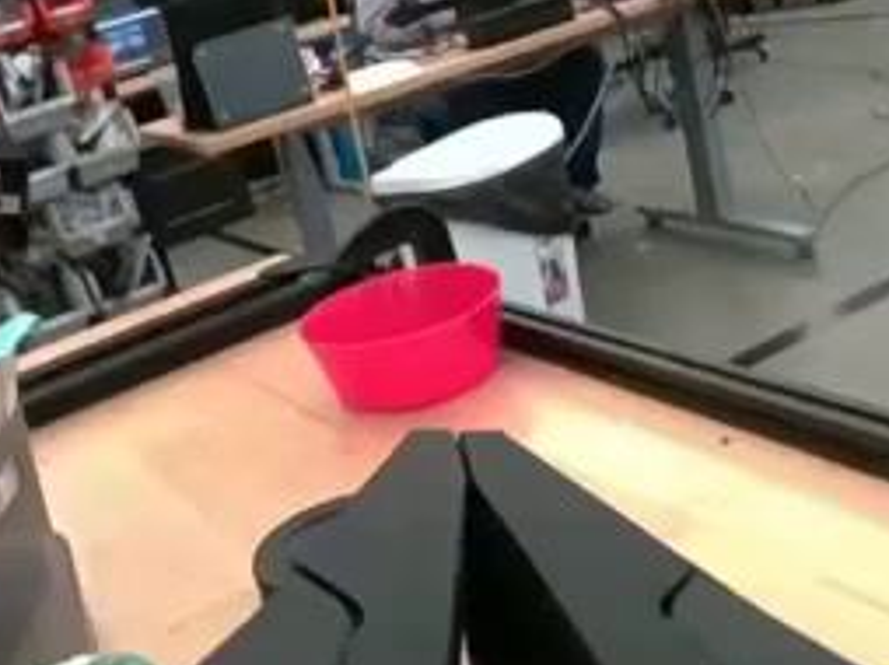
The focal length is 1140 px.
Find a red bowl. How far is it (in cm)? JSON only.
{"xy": [393, 348], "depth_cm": 59.1}
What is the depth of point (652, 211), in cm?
347.8
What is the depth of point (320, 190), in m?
2.831
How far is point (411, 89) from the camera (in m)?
2.443
